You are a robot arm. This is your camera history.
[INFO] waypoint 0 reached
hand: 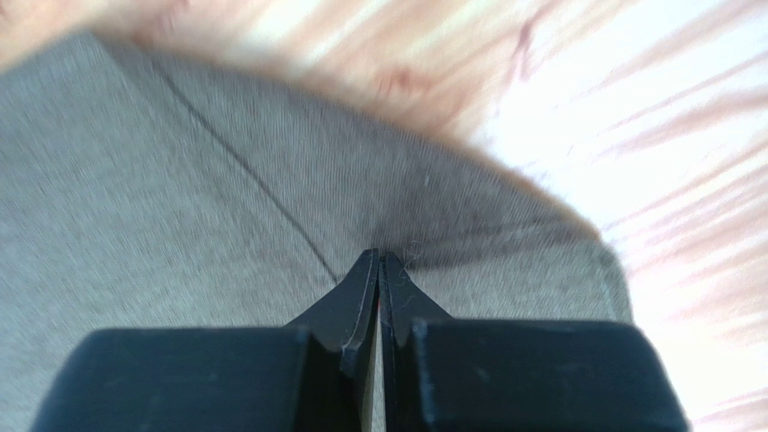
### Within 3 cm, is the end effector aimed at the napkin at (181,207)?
nope

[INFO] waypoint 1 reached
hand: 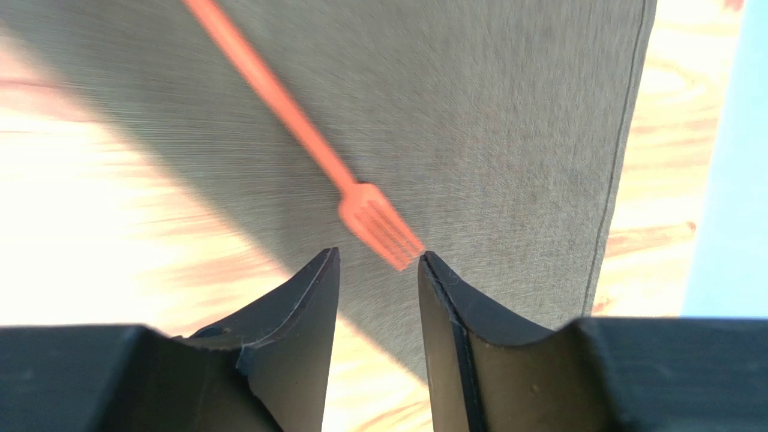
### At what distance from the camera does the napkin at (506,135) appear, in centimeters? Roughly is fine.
23 cm

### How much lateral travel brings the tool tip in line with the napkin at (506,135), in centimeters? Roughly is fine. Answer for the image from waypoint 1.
8 cm right

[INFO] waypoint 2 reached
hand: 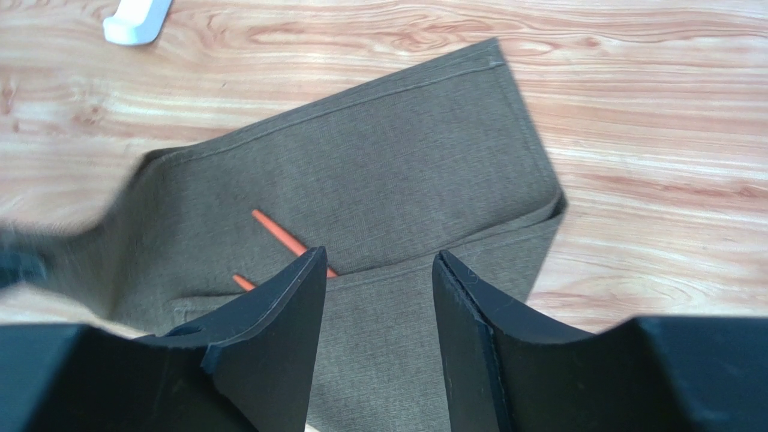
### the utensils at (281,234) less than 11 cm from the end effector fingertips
nope

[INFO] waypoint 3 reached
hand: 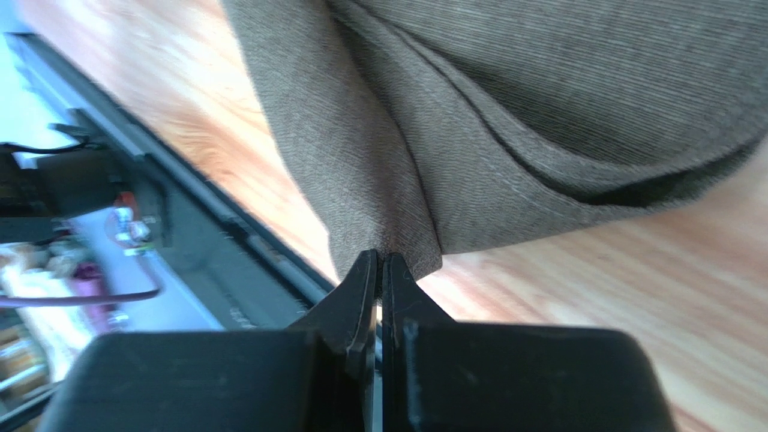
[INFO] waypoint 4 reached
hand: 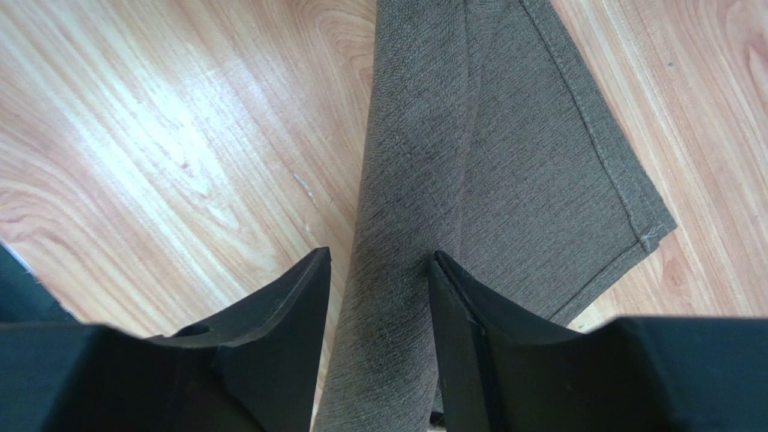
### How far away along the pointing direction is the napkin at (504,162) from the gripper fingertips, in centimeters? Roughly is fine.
6 cm

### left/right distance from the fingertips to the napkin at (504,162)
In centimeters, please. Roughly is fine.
6 cm right

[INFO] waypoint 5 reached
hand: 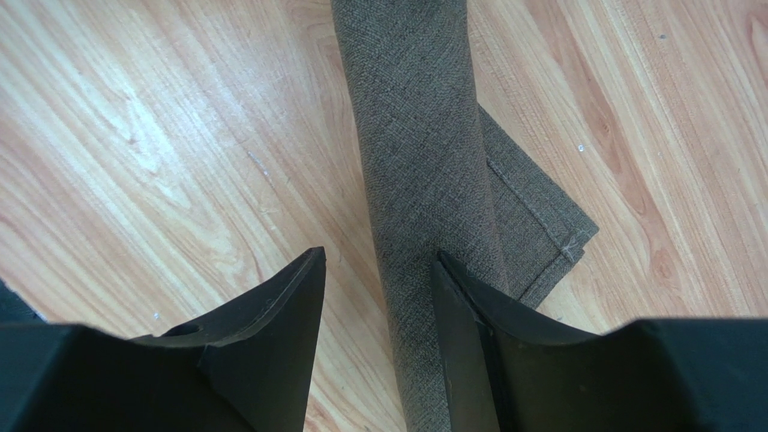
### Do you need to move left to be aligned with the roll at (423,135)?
nope

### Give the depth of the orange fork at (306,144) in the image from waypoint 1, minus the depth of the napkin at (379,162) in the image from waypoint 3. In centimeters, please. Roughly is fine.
4 cm

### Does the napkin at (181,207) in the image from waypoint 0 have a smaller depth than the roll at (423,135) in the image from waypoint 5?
nope

